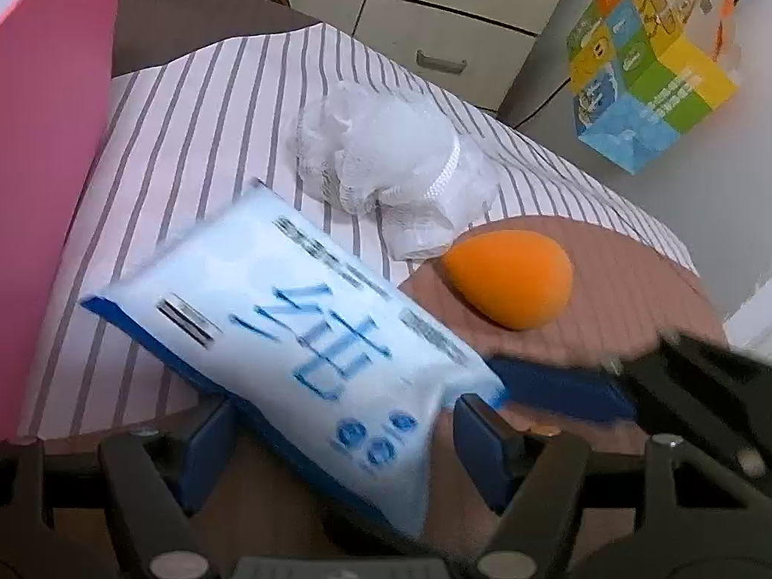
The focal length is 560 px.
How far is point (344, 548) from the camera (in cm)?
14.7
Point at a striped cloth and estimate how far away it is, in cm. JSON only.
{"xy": [222, 112], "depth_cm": 24.8}
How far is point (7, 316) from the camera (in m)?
0.12
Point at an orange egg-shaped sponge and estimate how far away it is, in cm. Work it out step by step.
Pixel: (514, 281)
Edges: (506, 230), (506, 329)
Size in the image = 329 - 230 = 99 px
True size: about 4.0 cm
Depth = focal length * true size / size in the image = 560 * 4.0 / 99 = 22.6 cm
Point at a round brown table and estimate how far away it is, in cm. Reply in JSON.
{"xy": [633, 292], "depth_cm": 27.7}
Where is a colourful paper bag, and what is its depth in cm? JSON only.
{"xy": [648, 60], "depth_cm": 52.2}
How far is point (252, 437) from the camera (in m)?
0.17
